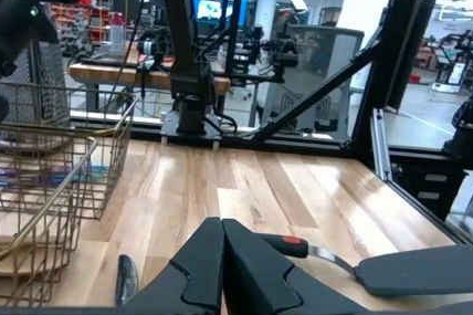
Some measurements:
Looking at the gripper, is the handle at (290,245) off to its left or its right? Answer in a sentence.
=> With the gripper as reference, the handle at (290,245) sits to the right.
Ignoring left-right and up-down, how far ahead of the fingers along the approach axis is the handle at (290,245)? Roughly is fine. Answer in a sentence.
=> The axial distance from the jaws to the handle at (290,245) is 24 cm.
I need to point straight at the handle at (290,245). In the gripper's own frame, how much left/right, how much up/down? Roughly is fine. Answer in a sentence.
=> It's 10 cm right and 14 cm down in the gripper's frame.
